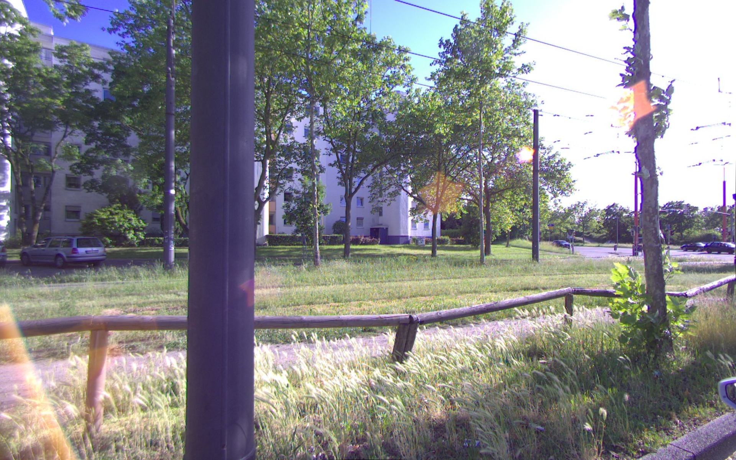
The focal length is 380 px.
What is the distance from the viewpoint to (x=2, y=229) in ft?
96.1

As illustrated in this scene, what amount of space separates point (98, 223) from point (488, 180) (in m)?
34.3

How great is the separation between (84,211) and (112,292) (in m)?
33.8

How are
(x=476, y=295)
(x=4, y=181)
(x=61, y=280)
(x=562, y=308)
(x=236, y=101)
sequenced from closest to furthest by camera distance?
(x=236, y=101) < (x=562, y=308) < (x=476, y=295) < (x=61, y=280) < (x=4, y=181)

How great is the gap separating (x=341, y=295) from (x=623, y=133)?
585 cm

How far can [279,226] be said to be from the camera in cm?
4623

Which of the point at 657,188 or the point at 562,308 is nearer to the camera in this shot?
the point at 657,188

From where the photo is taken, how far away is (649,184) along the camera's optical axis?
4.30m

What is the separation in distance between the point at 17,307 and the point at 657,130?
32.8 feet

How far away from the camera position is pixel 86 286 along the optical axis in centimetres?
908

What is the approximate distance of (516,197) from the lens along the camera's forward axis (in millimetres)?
34164

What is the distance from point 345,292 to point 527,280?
19.3 ft

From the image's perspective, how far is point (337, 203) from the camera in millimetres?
50999

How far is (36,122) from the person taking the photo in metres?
27.6

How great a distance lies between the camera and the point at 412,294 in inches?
345

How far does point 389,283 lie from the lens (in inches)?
403

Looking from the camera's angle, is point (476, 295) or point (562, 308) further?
point (476, 295)

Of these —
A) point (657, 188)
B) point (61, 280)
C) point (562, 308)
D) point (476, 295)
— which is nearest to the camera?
point (657, 188)

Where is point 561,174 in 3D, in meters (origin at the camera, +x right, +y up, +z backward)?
(15.92, 4.71, -31.60)

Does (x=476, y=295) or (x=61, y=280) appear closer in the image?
(x=476, y=295)

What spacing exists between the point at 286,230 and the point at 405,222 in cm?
1640

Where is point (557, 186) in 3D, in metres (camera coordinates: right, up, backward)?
(16.05, 3.84, -32.41)

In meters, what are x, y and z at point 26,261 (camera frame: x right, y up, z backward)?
(-16.74, -1.35, -18.33)
